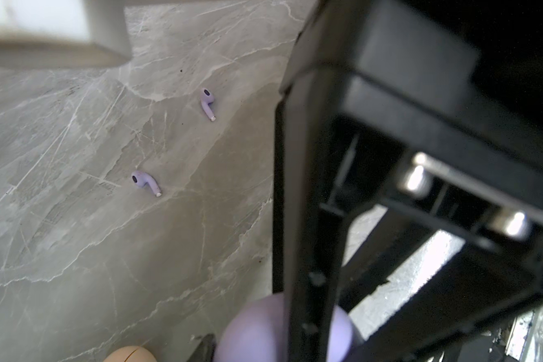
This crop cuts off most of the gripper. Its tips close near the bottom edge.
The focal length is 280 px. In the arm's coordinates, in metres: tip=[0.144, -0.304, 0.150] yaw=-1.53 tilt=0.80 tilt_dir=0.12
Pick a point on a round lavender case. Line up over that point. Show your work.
Round lavender case: pixel (252, 361)
Going straight down, the gripper lands at: (290, 352)
Error right in the image ≈ -0.009 m
Error up in the image ≈ 0.001 m
Image right, in the arm's axes = (cos(yaw), sin(yaw)) = (cos(-1.53), sin(-1.53)) = (0.041, -0.999)
Image up, in the arm's axes = (-sin(yaw), cos(yaw)) = (0.999, 0.041)
Move = error right × image right + error up × image up = -0.009 × (0.041, -0.999) + 0.001 × (0.999, 0.041) = (0.001, 0.009) m
Target = tip + move = (0.144, -0.304) + (0.001, 0.009) = (0.145, -0.295) m
Length of the move = √(0.001² + 0.009²) = 0.009 m
Lined up before the move (within 0.02 m)? 0.009 < 0.02, so yes
